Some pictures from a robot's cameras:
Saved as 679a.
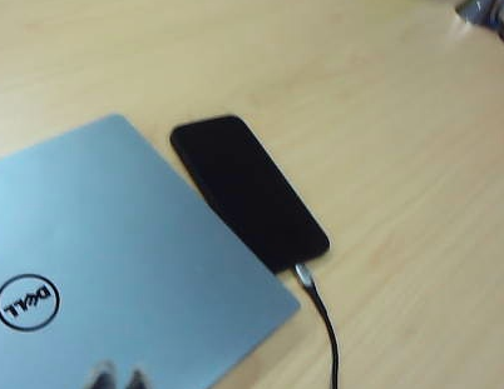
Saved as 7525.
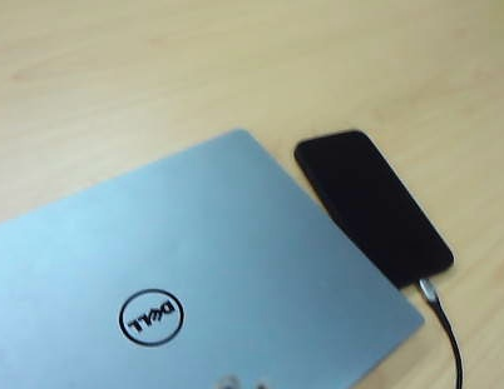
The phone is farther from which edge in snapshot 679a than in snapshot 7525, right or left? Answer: right
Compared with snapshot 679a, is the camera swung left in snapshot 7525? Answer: yes
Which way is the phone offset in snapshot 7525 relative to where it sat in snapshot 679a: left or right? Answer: right
